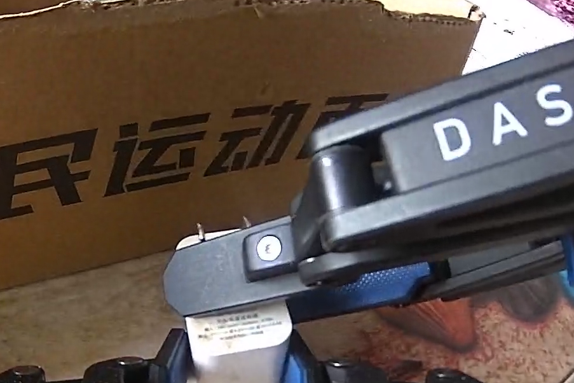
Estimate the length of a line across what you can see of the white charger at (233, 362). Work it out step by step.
True size ~ 2.6 cm
Opposite edges: (195, 370), (286, 353)
Apparent size = sqrt((286 - 195)**2 + (370 - 353)**2) = 93 px
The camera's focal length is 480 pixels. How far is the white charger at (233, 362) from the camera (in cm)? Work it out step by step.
Distance = focal length * true size / apparent size = 480 * 2.6 / 93 = 13.4 cm
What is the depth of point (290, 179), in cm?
21.3
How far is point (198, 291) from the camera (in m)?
0.125
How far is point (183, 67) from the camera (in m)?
0.147
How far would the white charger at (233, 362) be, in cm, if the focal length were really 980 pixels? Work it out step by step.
Distance = focal length * true size / apparent size = 980 * 2.6 / 93 = 27.4 cm
